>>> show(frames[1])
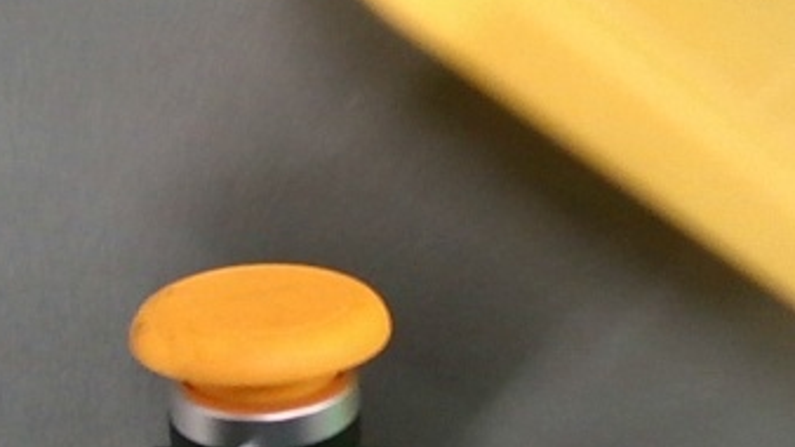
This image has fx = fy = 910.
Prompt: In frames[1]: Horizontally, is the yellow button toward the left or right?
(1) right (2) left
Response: 2

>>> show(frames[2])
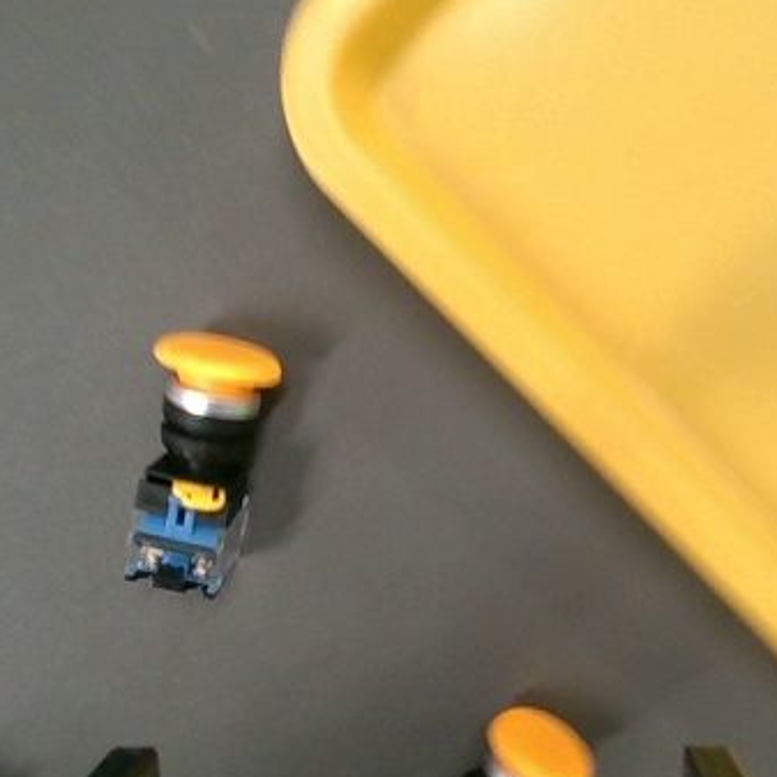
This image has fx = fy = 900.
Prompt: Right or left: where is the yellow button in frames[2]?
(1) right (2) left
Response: 1

